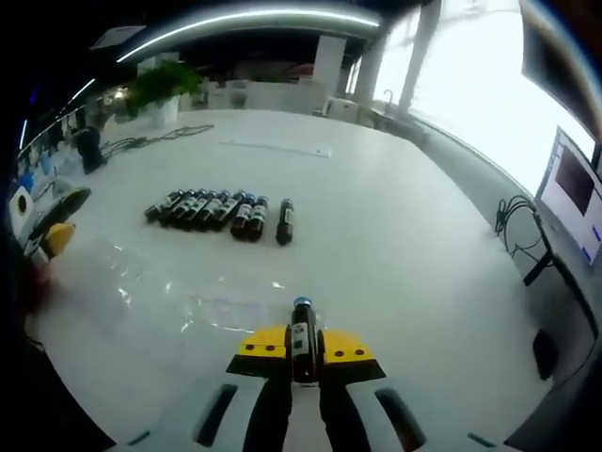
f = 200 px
the depth at the point at [345, 254] in mm? Return JSON.
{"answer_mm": 221}

Estimate how far from the lens the point at [453, 126] is. (in mm) Return JSON.
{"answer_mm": 1020}

What's the straight distance from the point at [209, 353] over to the point at [331, 333] in mm? Return JSON.
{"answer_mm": 101}

